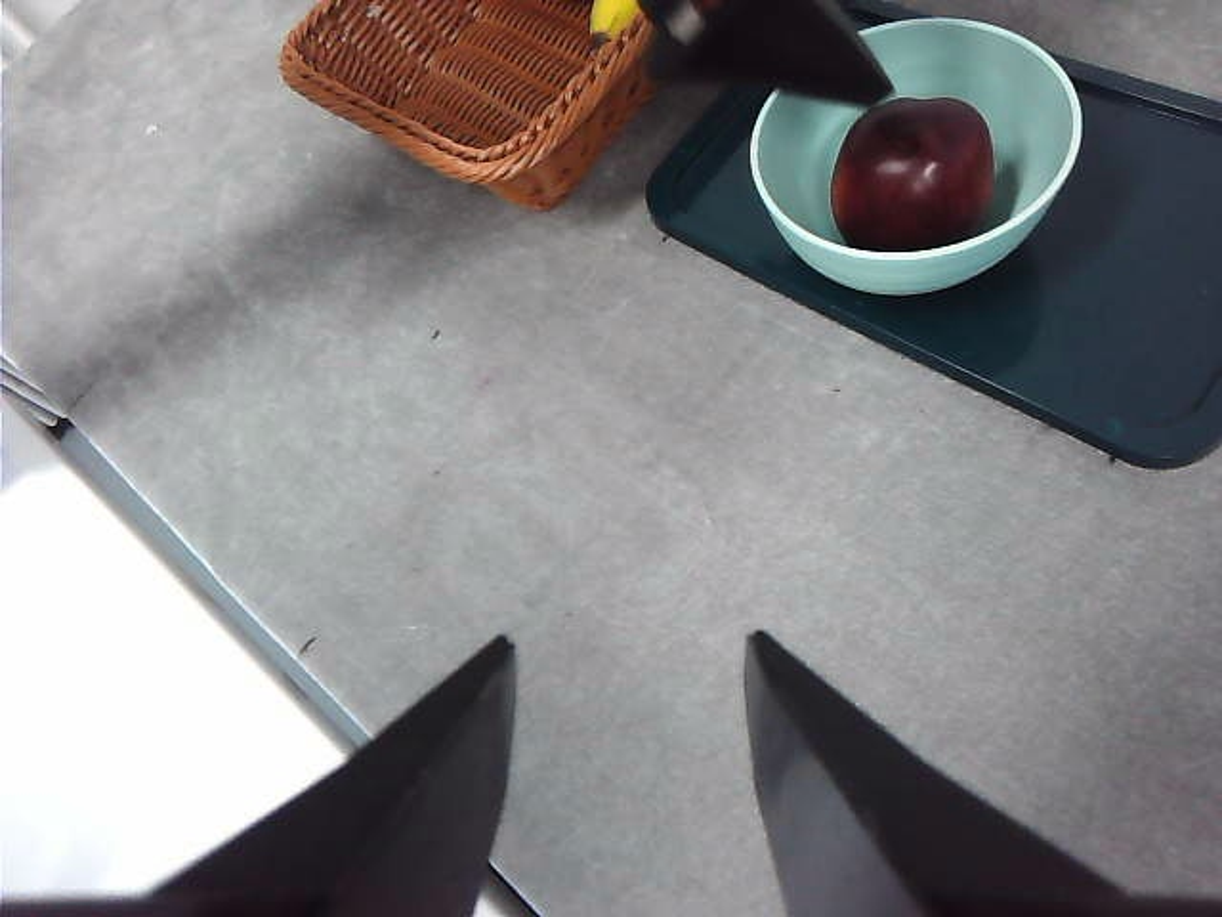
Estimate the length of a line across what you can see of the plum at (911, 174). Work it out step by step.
True size ~ 5.9 cm
Endpoints: (833, 174), (993, 174)
Size in the image = 993 - 833 = 160 px
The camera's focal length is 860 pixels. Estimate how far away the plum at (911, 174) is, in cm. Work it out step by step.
Distance from the camera = focal length * true size / size in the image = 860 * 5.9 / 160 = 31.7 cm
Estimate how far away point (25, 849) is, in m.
0.363
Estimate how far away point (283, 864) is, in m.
0.070
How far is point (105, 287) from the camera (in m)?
0.507
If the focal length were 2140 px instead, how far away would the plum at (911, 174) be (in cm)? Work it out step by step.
Distance from the camera = focal length * true size / size in the image = 2140 * 5.9 / 160 = 78.9 cm
